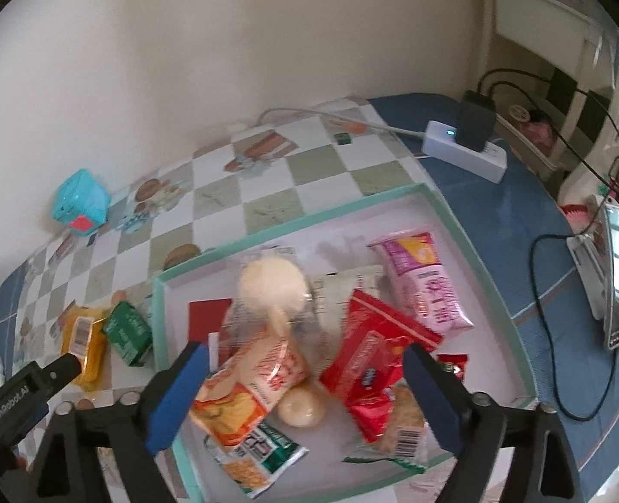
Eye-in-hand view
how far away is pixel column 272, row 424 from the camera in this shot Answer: around 0.178 m
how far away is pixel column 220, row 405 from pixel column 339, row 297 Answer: around 0.121 m
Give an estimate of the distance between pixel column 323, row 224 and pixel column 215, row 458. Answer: around 0.228 m
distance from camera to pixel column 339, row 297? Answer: around 0.207 m
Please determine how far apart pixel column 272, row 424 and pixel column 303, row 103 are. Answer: around 0.431 m
